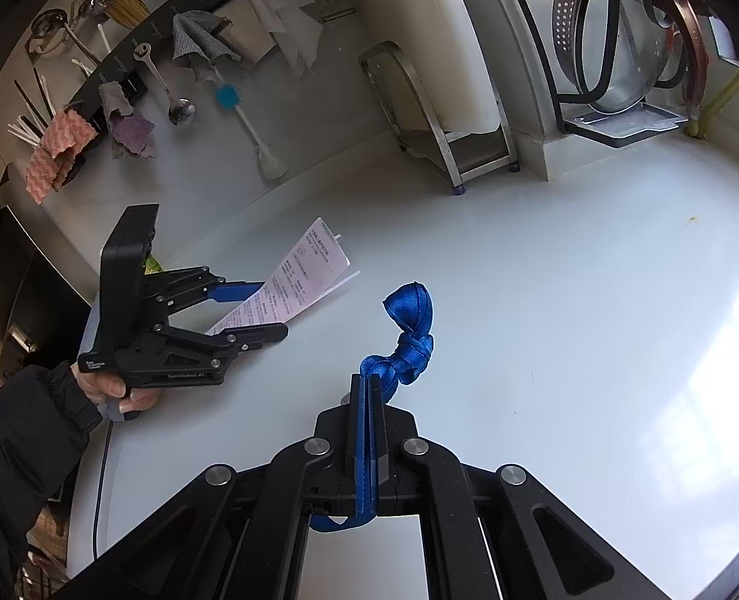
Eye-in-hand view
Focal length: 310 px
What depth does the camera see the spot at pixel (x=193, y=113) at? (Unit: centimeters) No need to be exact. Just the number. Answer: 34
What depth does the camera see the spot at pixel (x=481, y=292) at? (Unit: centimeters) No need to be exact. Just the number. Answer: 20
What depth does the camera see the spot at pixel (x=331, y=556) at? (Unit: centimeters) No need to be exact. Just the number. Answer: 12
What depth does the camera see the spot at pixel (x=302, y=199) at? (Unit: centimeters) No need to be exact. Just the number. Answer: 49
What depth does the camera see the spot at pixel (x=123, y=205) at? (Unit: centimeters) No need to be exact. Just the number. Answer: 43
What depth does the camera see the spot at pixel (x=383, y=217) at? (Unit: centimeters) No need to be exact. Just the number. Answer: 33
